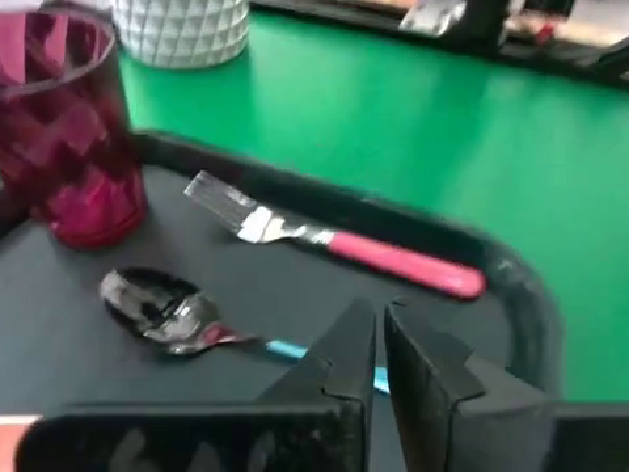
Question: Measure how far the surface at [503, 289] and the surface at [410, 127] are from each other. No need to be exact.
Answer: 0.21 meters.

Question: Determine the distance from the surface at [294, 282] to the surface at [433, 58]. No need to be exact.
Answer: 0.39 meters.

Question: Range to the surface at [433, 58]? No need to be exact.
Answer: 0.53 meters.

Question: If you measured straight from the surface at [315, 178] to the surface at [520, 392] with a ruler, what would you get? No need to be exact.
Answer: 0.26 meters.

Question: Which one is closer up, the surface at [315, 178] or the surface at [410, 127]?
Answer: The surface at [315, 178].

